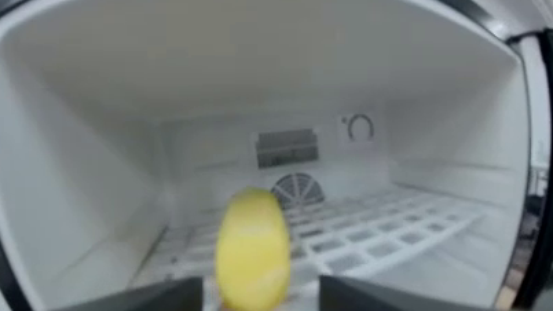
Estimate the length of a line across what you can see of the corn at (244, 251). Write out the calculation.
Physical size ≈ 4.3 cm
Endpoints: (215, 251), (289, 251)
Size in the image = 289 - 215 = 74 px
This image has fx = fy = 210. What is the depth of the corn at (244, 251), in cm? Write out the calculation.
Distance = focal length * physical size / size in the image = 210 * 4.3 / 74 = 12.2 cm
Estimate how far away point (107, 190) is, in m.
0.121
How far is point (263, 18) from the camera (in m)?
0.079
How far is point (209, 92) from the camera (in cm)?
16.3
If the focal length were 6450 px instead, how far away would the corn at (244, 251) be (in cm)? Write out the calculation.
Distance = focal length * physical size / size in the image = 6450 * 4.3 / 74 = 374.8 cm
